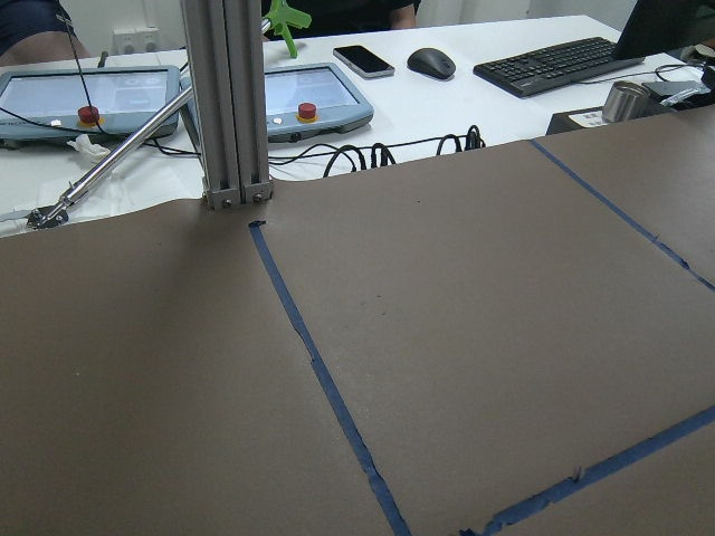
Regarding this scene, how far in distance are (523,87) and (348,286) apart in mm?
750

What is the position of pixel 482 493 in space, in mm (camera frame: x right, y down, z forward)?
(82, 148, 345)

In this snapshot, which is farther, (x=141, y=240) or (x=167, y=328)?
(x=141, y=240)

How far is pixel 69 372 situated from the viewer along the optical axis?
15.30 inches

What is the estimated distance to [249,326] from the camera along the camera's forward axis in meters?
0.43

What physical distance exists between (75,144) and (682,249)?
801mm

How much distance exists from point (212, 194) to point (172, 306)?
5.15 inches

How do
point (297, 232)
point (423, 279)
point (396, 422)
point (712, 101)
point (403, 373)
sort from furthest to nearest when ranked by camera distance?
point (712, 101) > point (297, 232) > point (423, 279) > point (403, 373) > point (396, 422)

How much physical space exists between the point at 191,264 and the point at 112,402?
15.0 cm

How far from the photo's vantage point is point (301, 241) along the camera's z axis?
0.52m

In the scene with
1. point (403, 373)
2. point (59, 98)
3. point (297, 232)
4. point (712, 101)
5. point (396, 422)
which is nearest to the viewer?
point (396, 422)

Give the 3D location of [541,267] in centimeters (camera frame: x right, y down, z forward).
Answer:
(18.2, -0.3, 51.5)

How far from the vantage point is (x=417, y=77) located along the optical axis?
1.07 m

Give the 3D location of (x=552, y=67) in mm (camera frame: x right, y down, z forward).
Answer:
(415, -434, 1107)

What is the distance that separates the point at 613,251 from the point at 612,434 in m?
0.23

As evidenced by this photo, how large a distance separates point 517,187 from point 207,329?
1.298 ft

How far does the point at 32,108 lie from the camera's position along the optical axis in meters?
0.81

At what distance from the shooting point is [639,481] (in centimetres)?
35.9

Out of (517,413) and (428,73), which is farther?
(428,73)

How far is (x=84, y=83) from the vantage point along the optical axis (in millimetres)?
846

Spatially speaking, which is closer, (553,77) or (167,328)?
(167,328)

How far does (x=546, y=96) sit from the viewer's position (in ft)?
3.44

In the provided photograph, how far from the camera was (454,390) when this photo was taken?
1.320 ft
